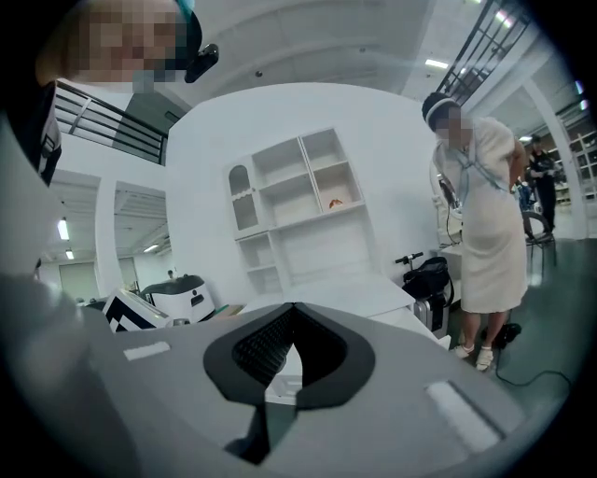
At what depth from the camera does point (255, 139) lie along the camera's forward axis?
1.255m

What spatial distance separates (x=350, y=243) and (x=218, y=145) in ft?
5.791

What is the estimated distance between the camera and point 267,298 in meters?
1.004

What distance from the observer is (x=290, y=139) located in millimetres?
940

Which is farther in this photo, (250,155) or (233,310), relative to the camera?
(233,310)

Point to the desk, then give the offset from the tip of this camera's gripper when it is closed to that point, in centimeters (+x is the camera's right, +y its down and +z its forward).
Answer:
(374, 297), offset (40.3, 26.1, 52.6)

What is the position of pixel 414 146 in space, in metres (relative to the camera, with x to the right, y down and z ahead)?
(1.101, -0.840, 0.955)

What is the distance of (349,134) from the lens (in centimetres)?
107.8

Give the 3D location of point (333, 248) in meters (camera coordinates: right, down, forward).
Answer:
(0.297, 0.105, 1.120)

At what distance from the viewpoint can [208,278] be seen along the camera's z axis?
4.609 ft

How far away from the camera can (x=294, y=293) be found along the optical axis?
0.987m

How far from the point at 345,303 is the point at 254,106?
2087 mm

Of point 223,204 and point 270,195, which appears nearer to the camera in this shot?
point 270,195

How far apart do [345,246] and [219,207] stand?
1271 millimetres

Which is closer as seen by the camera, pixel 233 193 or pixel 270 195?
pixel 233 193

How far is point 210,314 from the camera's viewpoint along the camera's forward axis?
1149mm

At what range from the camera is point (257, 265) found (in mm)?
1210

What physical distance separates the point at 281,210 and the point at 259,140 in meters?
0.780
